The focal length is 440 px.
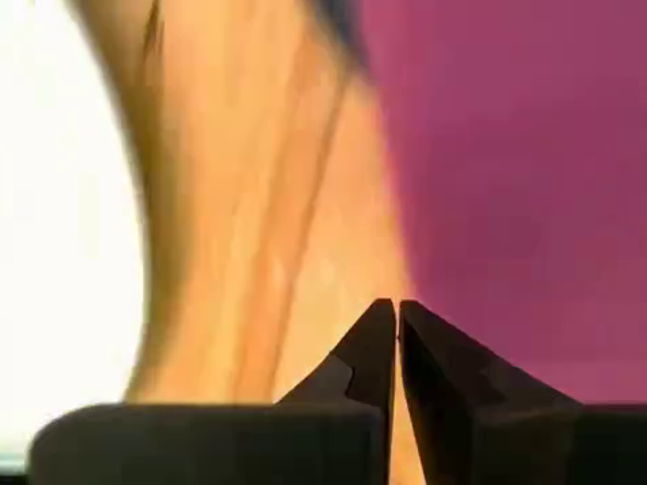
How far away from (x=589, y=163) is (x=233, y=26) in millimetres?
108

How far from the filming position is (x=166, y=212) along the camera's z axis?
0.534 feet

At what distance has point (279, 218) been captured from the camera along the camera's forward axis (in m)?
0.146

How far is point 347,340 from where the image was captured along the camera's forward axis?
0.080 meters

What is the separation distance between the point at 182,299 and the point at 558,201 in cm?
13.5

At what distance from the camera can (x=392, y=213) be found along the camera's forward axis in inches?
5.17

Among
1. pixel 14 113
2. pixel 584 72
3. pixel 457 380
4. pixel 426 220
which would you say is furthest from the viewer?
pixel 14 113

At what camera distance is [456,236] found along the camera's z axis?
0.409 feet

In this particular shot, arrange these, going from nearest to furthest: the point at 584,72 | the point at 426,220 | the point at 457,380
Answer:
the point at 457,380
the point at 584,72
the point at 426,220

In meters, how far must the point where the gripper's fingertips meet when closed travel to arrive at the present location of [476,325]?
0.035

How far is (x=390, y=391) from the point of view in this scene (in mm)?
66

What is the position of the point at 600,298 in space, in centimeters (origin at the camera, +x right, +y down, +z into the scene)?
(7.7, 1.6, 11.5)

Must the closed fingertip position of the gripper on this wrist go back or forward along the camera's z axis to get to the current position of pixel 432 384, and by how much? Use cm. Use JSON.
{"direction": "back", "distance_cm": 3.3}

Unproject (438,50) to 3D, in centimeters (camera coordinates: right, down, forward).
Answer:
(3.1, -5.1, 11.3)

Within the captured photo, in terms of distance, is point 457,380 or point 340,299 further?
point 340,299

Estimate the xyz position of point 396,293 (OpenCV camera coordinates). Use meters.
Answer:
(0.024, 0.016, 0.138)

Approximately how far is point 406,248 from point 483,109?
0.149 ft

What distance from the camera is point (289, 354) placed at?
0.524ft

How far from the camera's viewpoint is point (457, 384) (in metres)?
0.064

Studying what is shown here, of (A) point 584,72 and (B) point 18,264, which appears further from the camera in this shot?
(B) point 18,264

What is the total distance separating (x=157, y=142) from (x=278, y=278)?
0.063m

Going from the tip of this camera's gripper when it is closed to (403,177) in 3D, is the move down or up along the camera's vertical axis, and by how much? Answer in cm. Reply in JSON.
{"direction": "up", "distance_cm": 3.9}

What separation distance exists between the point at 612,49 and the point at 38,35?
0.174 m

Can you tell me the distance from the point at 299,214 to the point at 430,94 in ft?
0.179

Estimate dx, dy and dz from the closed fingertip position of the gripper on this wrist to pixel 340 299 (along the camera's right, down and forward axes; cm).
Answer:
(-1.4, -0.1, 3.8)

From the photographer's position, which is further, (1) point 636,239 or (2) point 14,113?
(2) point 14,113

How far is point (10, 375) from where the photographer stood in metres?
0.211
